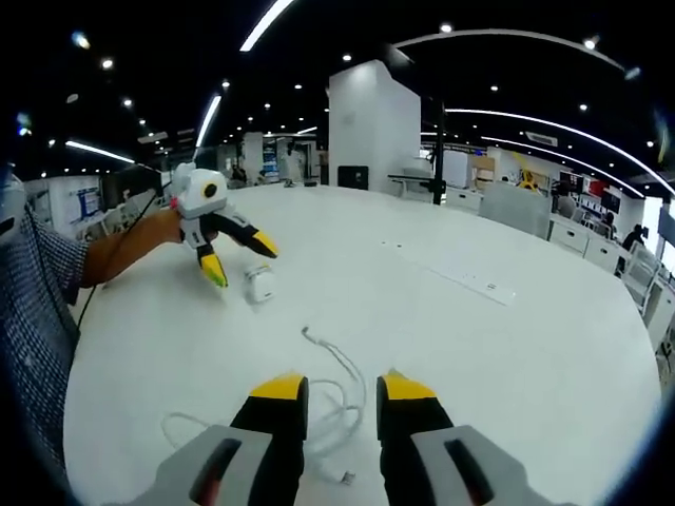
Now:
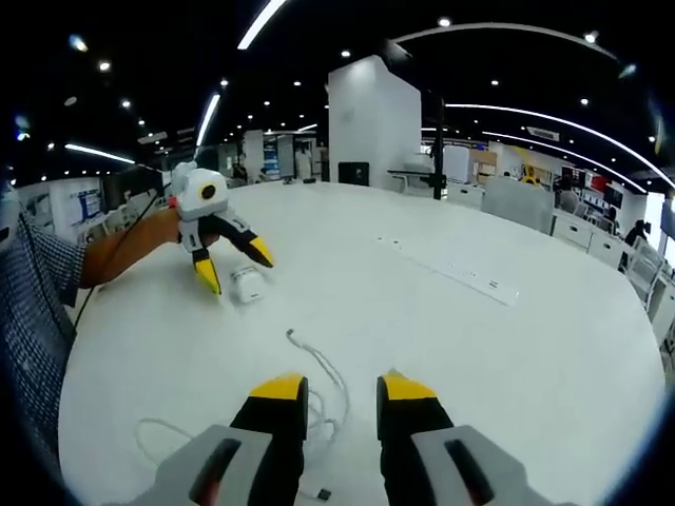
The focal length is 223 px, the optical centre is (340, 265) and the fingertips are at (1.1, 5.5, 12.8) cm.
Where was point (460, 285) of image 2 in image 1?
[460, 286]
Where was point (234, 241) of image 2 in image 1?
[236, 237]
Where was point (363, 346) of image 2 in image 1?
[374, 341]
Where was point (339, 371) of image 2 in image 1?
[354, 363]
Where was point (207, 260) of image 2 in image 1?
[212, 255]
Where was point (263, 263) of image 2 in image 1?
[267, 254]
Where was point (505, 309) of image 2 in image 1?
[504, 310]
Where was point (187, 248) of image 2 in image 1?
[191, 244]
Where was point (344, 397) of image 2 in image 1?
[362, 388]
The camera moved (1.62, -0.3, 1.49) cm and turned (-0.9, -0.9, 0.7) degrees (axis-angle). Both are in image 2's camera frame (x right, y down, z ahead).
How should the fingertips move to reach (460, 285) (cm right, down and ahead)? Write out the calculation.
Match in image 1: (460, 286)
Lens distortion: too large to triangulate
Estimated depth ≈ 28.1 cm
Right of the camera ≈ 17.0 cm
Down from the camera ≈ 2.7 cm
Offset = (right, down, depth) - fingertips = (17.0, 2.7, 28.1) - (1.1, 5.5, 12.8) = (15.9, -2.8, 15.3) cm
Is that point where the fingertips would close? no
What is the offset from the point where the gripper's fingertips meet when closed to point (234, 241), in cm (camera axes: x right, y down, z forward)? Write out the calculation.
Match in image 1: (236, 237)
Lens distortion: too large to triangulate
Estimated depth ≈ 30.0 cm
Right of the camera ≈ -15.5 cm
Down from the camera ≈ -3.5 cm
Offset = (right, down, depth) - fingertips = (-15.5, -3.5, 30.0) - (1.1, 5.5, 12.8) = (-16.6, -9.0, 17.2) cm
Is that point where the fingertips would close? no
